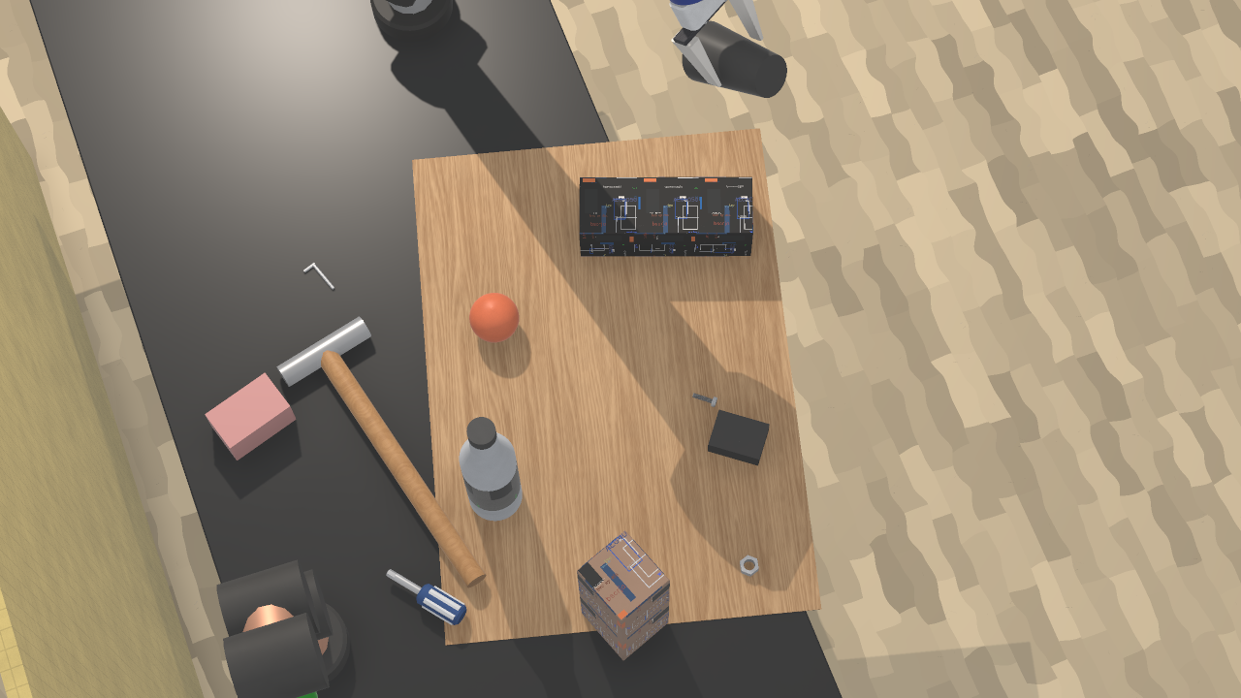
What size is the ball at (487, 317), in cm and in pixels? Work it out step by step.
Actual span: about 5.6 cm
Edges: (469, 317), (519, 317)
Apparent span = 519 - 469 = 50 px
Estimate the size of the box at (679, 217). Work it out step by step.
Actual span: about 19.7 cm
Edges: (579, 217), (752, 217)
Apparent span = 752 - 579 = 173 px
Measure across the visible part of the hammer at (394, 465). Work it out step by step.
Actual span: about 33.4 cm
Edges: (318, 341), (468, 587)
Apparent span = sqrt((468 - 318)^2 + (587 - 341)^2) = 288 px
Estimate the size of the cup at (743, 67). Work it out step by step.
Actual span: about 9.5 cm
Edges: (703, 46), (780, 87)
Apparent span = sqrt((780 - 703)^2 + (87 - 46)^2) = 87 px
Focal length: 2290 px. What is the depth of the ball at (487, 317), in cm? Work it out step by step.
Depth = focal length * actual span / apparent span = 2290 * 5.6 / 50 = 256.5 cm
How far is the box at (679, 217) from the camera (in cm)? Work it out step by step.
Depth = focal length * actual span / apparent span = 2290 * 19.7 / 173 = 260.8 cm
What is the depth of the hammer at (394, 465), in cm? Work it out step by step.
Depth = focal length * actual span / apparent span = 2290 * 33.4 / 288 = 265.6 cm
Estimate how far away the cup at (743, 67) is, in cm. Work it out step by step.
Depth = focal length * actual span / apparent span = 2290 * 9.5 / 87 = 250.1 cm
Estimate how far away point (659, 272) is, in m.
2.652
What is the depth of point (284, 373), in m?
2.587
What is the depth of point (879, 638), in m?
3.211
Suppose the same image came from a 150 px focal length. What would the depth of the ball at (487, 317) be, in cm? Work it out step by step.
Depth = focal length * actual span / apparent span = 150 * 5.6 / 50 = 16.8 cm
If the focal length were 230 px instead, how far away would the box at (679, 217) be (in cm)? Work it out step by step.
Depth = focal length * actual span / apparent span = 230 * 19.7 / 173 = 26.2 cm
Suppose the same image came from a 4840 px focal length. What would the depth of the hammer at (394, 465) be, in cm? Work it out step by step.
Depth = focal length * actual span / apparent span = 4840 * 33.4 / 288 = 561.3 cm
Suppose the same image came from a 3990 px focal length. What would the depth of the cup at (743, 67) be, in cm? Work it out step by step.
Depth = focal length * actual span / apparent span = 3990 * 9.5 / 87 = 435.7 cm
